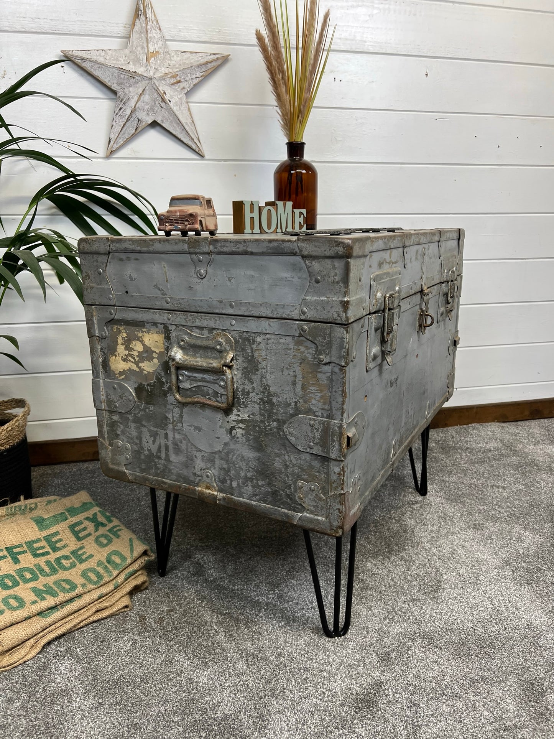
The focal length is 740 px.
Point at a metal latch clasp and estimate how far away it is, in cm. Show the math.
Pixel: (383, 317)
Endpoints: (375, 366), (388, 270)
Size in pixels = sqrt((388 - 375)**2 + (366 - 270)**2) = 97 px
Physical size ~ 15.9 cm
Distance = focal length * physical size / size in pixels = 740 * 15.9 / 97 = 121.3 cm
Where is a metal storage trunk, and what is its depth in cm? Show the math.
Pixel: (271, 362)
Endpoints: (94, 377), (454, 347)
Size in pixels = sqrt((454 - 94)**2 + (377 - 347)**2) = 361 px
Physical size ~ 59.0 cm
Distance = focal length * physical size / size in pixels = 740 * 59.0 / 361 = 120.9 cm
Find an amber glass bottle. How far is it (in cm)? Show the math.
Pixel: (298, 182)
Endpoints: (287, 141), (309, 228)
Size in pixels = sqrt((309 - 287)**2 + (228 - 141)**2) = 90 px
Physical size ~ 20.6 cm
Distance = focal length * physical size / size in pixels = 740 * 20.6 / 90 = 169.4 cm
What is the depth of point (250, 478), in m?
1.211
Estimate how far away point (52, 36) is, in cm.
179.5
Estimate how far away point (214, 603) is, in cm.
138.8
